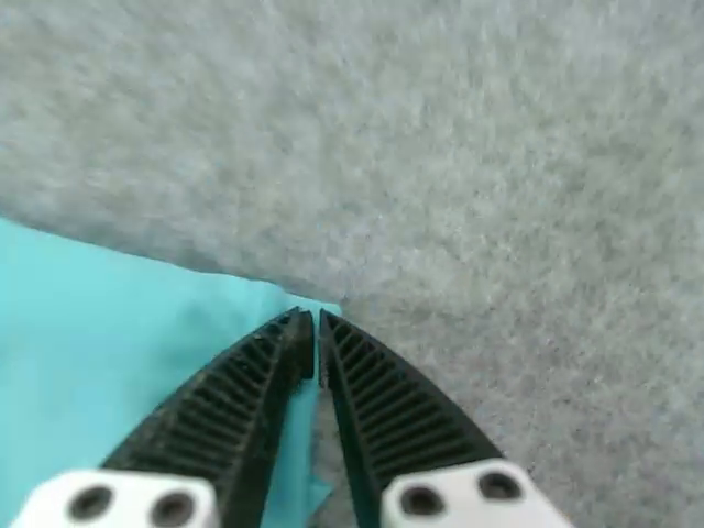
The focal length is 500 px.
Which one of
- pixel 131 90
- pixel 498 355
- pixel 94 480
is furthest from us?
pixel 498 355

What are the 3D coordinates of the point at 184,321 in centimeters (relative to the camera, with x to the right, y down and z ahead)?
(-4.1, 1.6, 12.5)

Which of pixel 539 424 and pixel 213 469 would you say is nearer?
pixel 213 469

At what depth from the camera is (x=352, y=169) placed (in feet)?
0.45

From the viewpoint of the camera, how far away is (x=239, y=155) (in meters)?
0.13

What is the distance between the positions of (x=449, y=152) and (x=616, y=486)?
11.8 centimetres

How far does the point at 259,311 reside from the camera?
130 millimetres

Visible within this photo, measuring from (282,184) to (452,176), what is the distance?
48mm

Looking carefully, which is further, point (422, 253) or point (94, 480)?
point (422, 253)

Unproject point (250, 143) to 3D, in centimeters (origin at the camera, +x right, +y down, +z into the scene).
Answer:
(-2.5, -3.0, 13.1)

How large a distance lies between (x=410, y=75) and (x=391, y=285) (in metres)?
0.06

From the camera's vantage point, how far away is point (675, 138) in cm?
15.0

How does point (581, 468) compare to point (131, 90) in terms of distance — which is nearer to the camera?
point (131, 90)

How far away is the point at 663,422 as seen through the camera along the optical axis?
6.24 inches

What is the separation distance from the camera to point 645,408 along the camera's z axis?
0.16 metres

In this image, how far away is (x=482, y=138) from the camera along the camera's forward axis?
0.14m

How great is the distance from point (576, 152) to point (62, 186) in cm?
14.0

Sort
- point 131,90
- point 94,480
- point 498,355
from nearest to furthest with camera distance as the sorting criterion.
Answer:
point 94,480, point 131,90, point 498,355

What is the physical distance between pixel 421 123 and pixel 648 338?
0.10m

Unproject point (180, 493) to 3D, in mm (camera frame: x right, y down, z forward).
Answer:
(-24, 35, 74)

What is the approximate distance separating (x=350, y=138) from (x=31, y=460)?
0.11 meters

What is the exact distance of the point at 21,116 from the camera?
122 mm

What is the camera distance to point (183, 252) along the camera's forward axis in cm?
13.1
